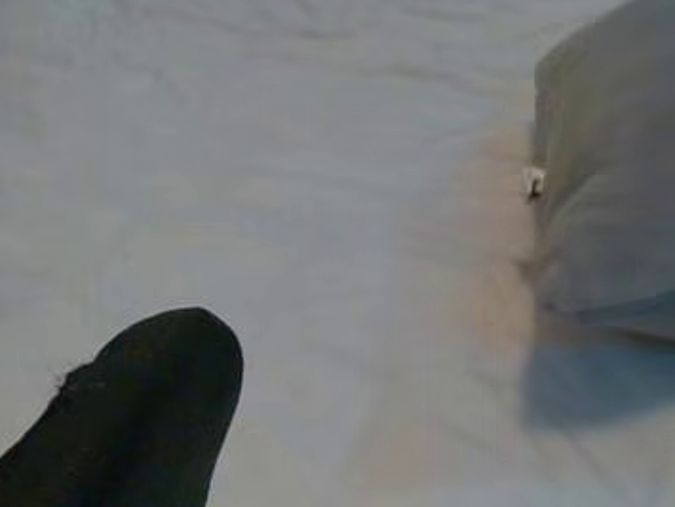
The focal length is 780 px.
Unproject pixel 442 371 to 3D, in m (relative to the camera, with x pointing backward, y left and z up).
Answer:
(-0.364, -0.050, -0.056)

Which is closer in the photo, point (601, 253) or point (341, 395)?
point (601, 253)

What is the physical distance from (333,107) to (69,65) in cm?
25.5

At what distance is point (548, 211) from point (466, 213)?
13.1cm

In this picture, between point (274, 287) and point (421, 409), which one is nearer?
point (421, 409)

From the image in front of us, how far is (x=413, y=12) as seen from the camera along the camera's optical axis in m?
0.728

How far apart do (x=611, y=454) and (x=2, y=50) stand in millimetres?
654

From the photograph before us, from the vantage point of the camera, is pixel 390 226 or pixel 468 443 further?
pixel 390 226

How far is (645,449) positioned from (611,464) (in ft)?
0.057

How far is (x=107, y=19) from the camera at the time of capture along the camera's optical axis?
780mm

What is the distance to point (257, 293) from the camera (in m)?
0.428

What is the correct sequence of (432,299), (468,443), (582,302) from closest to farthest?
(582,302) → (468,443) → (432,299)

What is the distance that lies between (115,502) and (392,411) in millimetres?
291

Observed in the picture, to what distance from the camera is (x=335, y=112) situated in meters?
0.586

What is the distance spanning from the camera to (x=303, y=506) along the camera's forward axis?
0.316 metres

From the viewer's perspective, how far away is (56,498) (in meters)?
0.064

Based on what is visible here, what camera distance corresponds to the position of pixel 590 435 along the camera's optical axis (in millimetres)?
322

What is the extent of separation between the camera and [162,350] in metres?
0.089

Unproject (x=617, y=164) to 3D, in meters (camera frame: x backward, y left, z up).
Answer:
(-0.297, -0.109, 0.035)

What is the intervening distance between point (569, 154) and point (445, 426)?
0.432 feet

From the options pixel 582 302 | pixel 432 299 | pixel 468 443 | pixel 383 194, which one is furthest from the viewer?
pixel 383 194

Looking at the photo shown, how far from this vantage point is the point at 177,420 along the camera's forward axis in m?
0.081

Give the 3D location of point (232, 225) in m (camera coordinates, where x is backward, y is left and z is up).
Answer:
(-0.484, 0.062, 0.016)
